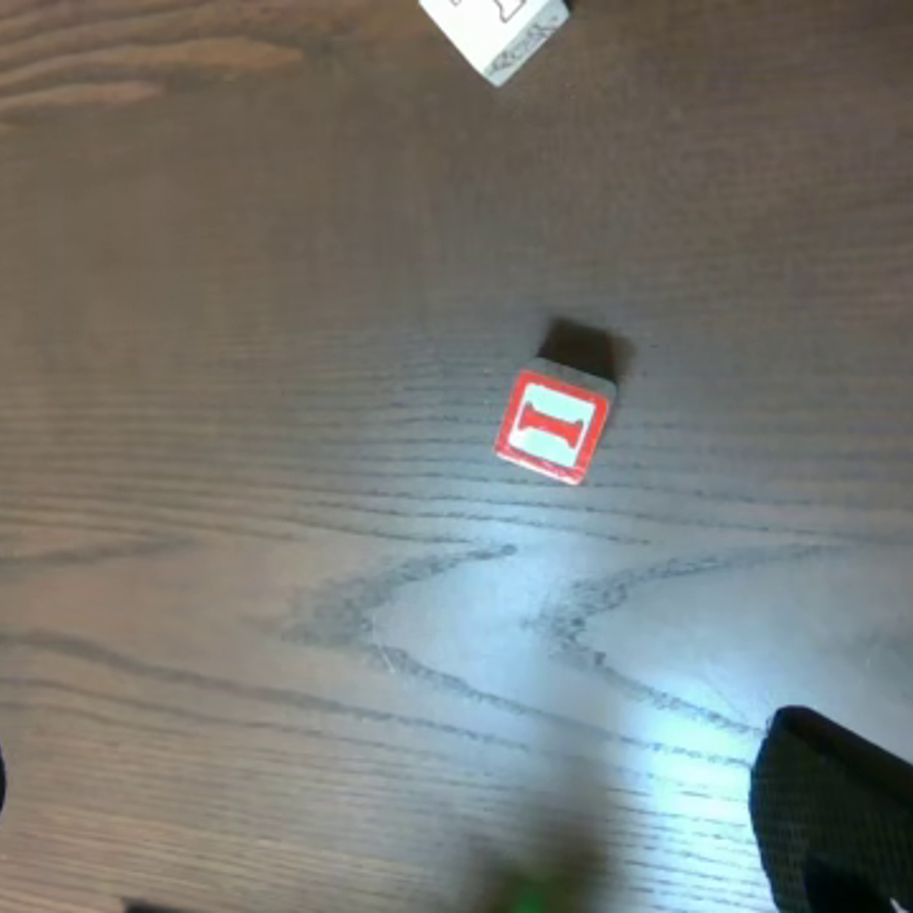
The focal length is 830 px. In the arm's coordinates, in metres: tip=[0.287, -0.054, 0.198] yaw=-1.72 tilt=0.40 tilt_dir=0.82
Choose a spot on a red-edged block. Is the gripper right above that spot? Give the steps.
Red-edged block: pixel (556, 414)
Spot straight below the gripper: (555, 444)
Gap right in the picture ≈ 0.000 m
Gap up in the picture ≈ 0.009 m
Picture right, in the arm's axes = (cos(yaw), sin(yaw)) = (cos(-1.72), sin(-1.72)) = (-0.149, -0.989)
Picture up, in the arm's axes = (-sin(yaw), cos(yaw)) = (0.989, -0.149)
Move = gap right * picture right + gap up * picture up = 0.000 * (-0.149, -0.989) + 0.009 * (0.989, -0.149) = (0.009, -0.001) m
Target = tip + move = (0.287, -0.054) + (0.009, -0.001) = (0.296, -0.055) m
Length of the move = sqrt(0.009^2 + (-0.001)^2) = 0.009 m
Lined up (within 0.02 m)? 0.009 < 0.02, so yes
